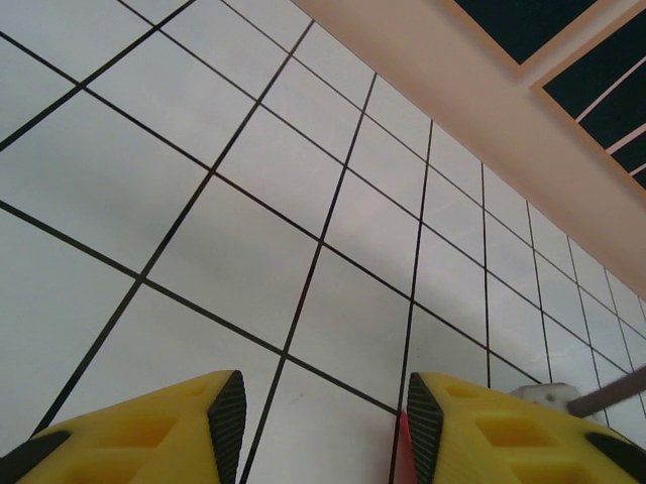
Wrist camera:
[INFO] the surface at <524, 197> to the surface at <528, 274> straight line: 17 centimeters
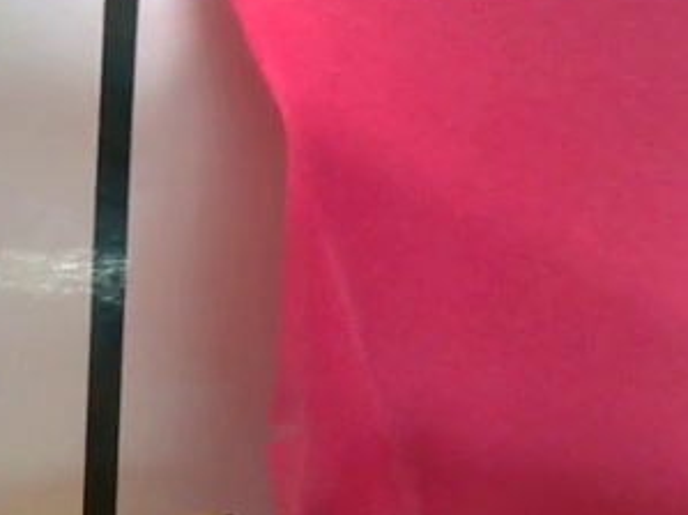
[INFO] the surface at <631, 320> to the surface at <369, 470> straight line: 4 centimeters
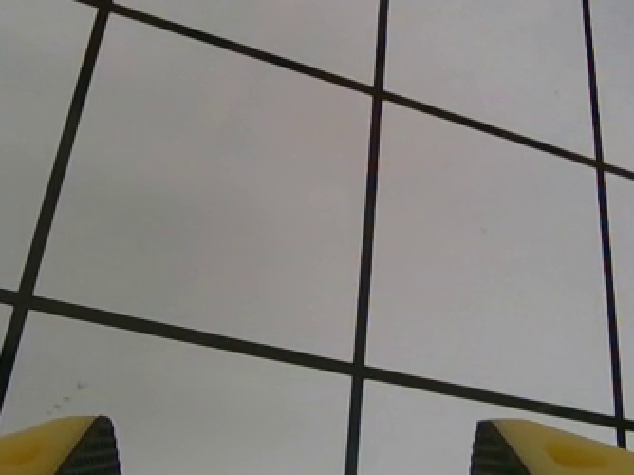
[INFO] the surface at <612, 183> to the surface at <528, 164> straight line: 4 centimeters
